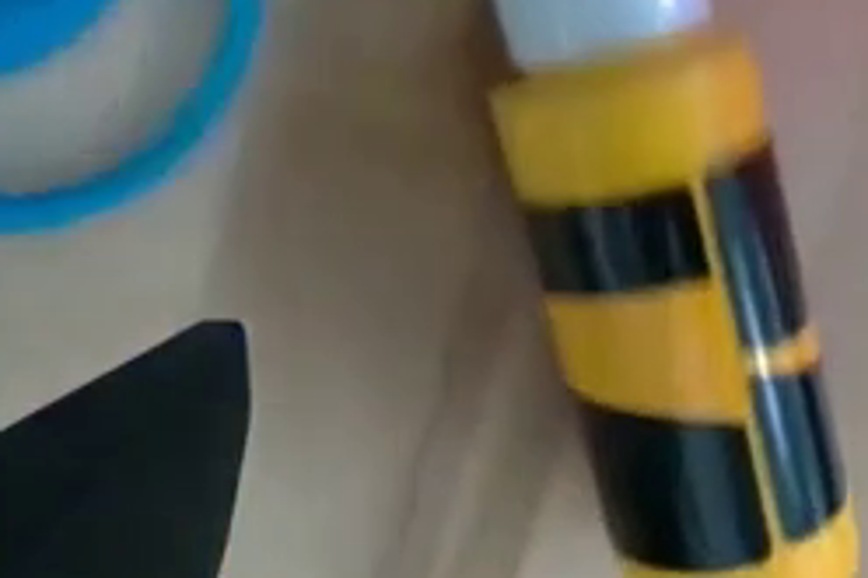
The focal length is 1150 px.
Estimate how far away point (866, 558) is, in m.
0.195
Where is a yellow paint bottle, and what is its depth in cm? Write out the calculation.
Pixel: (670, 352)
Opposite edges: (540, 279), (787, 213)
Apparent size = √((787 - 540)² + (279 - 213)²) = 256 px
Actual size ≈ 3.3 cm
Depth = focal length · actual size / apparent size = 1150 · 3.3 / 256 = 14.8 cm
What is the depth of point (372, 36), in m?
0.163
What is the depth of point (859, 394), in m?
0.190
